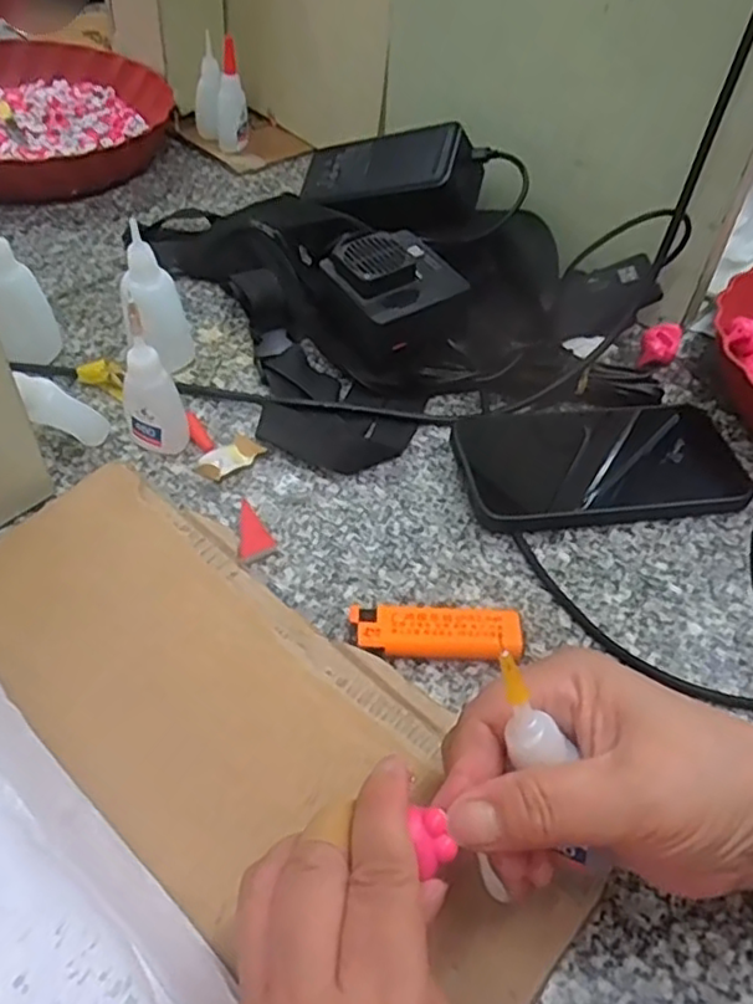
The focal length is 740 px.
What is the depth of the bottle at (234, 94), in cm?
67.6
